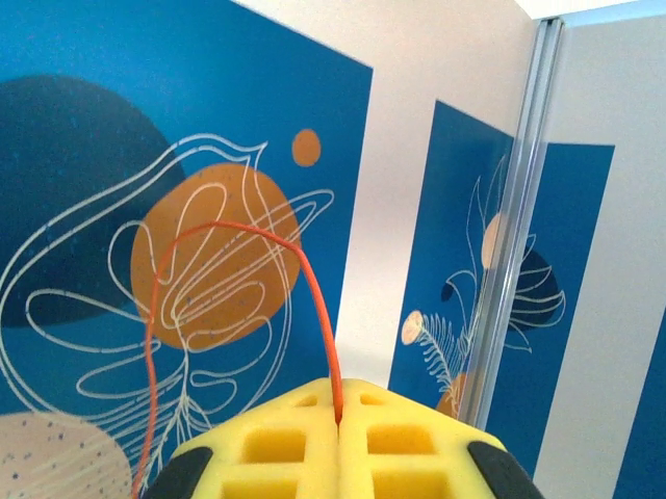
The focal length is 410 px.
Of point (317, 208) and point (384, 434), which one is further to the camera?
point (317, 208)

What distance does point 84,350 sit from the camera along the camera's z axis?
0.284 metres

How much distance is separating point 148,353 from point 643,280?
66.8 centimetres

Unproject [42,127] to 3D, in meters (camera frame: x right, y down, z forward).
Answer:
(-0.175, -0.073, 0.243)

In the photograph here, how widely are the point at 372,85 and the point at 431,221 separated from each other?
212 mm

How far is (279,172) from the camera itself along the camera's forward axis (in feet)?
1.214

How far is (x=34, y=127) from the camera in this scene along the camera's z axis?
241 millimetres

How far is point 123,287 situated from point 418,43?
1.331 feet

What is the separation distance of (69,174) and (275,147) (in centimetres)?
16.2

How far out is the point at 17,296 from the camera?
0.250 m

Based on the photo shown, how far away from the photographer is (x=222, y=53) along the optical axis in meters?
0.312

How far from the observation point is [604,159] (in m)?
0.633

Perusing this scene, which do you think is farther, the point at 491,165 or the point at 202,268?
the point at 491,165

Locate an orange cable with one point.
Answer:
(333, 359)

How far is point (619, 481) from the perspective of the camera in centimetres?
62.3

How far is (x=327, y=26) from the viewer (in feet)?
1.231

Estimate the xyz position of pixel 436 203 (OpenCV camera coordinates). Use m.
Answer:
(0.142, -0.063, 0.563)
